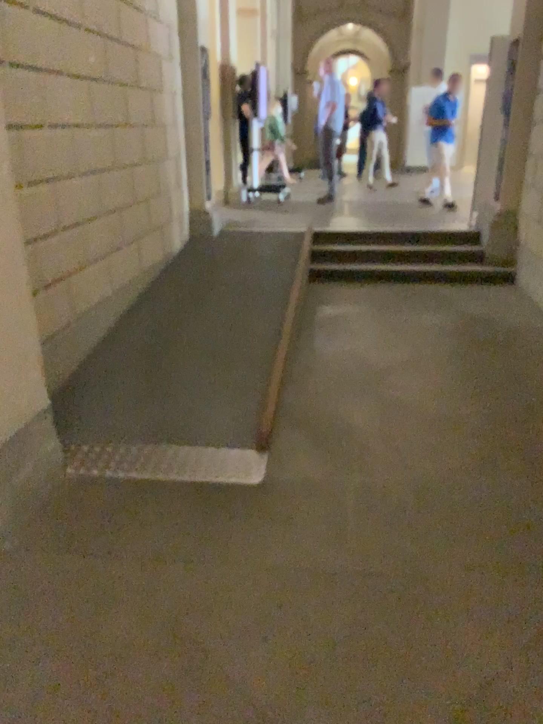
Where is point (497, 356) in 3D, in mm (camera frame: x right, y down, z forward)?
(1549, 16, 4020)

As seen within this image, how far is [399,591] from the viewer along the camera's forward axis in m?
2.00

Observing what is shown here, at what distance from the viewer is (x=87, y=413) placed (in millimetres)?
3148

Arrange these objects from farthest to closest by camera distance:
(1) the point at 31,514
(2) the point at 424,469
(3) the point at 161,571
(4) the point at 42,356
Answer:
(4) the point at 42,356 → (2) the point at 424,469 → (1) the point at 31,514 → (3) the point at 161,571

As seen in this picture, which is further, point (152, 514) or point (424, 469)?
point (424, 469)

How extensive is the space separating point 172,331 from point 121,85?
1.87 metres

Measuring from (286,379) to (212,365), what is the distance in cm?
46

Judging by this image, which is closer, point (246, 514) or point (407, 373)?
point (246, 514)

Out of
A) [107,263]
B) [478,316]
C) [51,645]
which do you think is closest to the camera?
[51,645]

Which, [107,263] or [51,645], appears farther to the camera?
[107,263]

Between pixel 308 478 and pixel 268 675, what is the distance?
1.05 meters

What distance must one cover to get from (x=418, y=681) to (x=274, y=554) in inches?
26.5

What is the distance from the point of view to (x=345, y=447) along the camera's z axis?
2.91 m

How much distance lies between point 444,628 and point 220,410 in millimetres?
1633

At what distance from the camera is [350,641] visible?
1.80 meters

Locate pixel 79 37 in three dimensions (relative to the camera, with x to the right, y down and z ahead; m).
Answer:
(-1.15, -1.90, 3.54)

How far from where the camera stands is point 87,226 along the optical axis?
12.4ft

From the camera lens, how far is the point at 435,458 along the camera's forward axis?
9.22 ft

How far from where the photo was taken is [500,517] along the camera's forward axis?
2383mm

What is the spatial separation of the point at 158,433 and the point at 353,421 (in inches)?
40.3

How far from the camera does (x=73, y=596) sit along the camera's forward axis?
1.99m

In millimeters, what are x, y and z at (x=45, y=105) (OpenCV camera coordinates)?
(-1162, -1287, 3047)

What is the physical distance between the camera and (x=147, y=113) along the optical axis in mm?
4906
